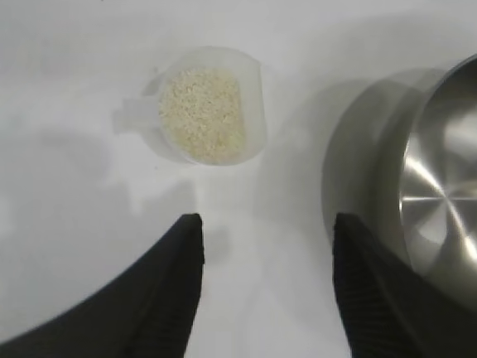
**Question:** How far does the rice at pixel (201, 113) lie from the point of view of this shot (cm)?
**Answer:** About 25.7 centimeters.

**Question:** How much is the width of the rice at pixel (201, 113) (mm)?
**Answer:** roughly 50 millimeters

